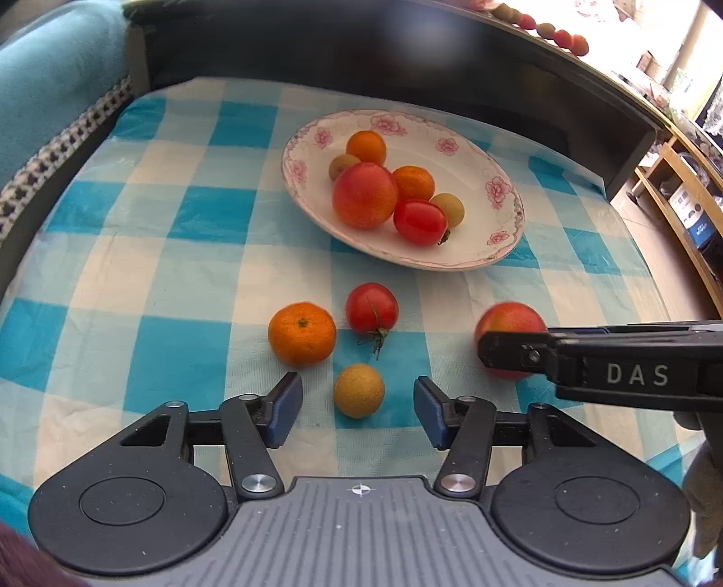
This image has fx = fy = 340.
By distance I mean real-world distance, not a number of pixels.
Between point <469, 377> and point <280, 78>, the distance is 30.3 centimetres.
The estimated depth of point <469, 377> from the camera is 19.1 centimetres.
In this image, the depth of point <223, 324> is roughly 17.8 centimetres.
